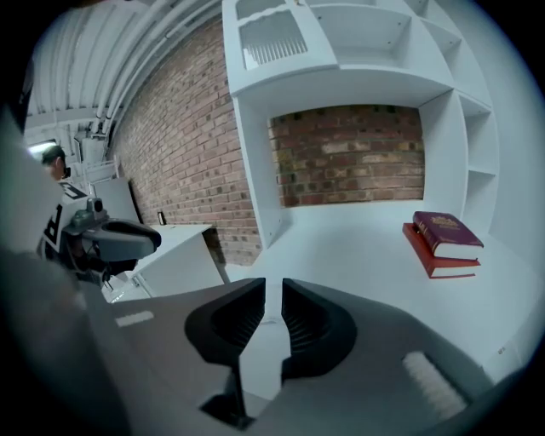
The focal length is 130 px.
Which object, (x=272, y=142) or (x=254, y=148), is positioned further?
(x=272, y=142)

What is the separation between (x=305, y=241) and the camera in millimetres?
447

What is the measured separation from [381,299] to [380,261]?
0.410 feet

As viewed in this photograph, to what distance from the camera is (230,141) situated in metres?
0.65

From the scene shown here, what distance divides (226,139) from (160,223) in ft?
3.98

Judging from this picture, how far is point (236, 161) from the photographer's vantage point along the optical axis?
679 mm

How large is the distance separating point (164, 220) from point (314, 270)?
1.54 m

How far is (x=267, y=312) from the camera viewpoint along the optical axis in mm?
216

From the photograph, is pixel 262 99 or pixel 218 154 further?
pixel 218 154

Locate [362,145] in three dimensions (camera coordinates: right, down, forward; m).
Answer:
(0.391, -0.317, 0.465)

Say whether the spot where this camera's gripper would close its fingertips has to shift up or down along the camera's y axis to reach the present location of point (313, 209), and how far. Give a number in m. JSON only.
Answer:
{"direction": "up", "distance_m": 0.081}

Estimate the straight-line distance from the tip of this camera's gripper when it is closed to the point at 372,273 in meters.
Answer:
0.29

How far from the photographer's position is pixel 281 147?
58.3 centimetres

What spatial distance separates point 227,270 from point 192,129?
44.61 inches

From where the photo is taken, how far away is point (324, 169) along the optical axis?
0.56m

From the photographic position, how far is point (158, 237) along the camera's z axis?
0.506ft

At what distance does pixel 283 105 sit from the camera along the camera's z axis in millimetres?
388

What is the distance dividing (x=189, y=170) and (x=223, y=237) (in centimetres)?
55.3

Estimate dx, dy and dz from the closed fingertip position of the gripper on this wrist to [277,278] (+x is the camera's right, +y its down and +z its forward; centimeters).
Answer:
(1.3, 10.4, 19.5)

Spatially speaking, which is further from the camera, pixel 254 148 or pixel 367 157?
pixel 367 157

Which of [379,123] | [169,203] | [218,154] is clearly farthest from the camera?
[169,203]

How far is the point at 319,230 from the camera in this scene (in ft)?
1.66

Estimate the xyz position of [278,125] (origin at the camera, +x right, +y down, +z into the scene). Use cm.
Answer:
(1.6, -43.9, 54.7)

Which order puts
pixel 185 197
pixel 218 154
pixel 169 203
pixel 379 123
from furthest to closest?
pixel 169 203 → pixel 185 197 → pixel 218 154 → pixel 379 123

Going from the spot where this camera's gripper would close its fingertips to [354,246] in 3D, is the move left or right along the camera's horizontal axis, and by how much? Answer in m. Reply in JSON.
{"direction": "right", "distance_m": 0.258}

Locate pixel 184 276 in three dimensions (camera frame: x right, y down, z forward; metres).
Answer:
(-0.540, 0.360, 0.633)

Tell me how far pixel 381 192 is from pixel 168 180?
4.984ft
